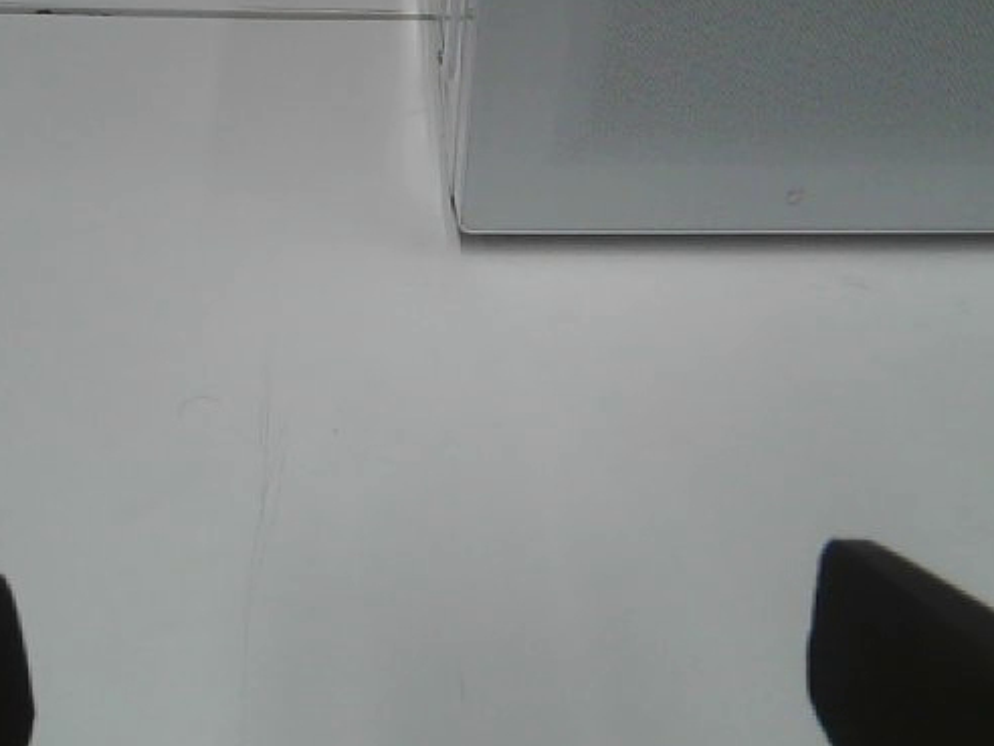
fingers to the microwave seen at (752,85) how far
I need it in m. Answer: Approximately 0.426 m.
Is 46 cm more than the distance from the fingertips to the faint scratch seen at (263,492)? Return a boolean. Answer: True
